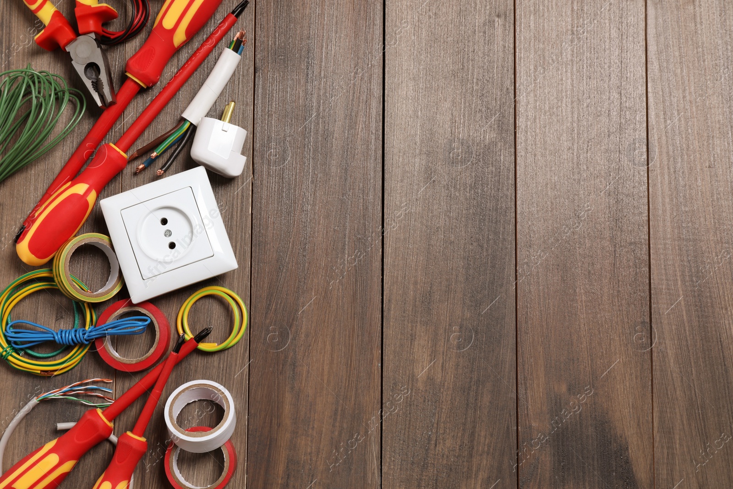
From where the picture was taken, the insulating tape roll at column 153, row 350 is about 18.6 in away.
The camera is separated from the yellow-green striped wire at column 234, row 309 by 19.1 in.
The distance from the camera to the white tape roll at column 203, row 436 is 17.5 in.
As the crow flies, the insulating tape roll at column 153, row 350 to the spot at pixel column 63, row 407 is 3.4 in.
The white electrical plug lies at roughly 18.8 in from the camera.
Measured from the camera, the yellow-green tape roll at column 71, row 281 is 18.1 in away.
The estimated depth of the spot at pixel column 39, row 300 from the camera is 19.1 in.
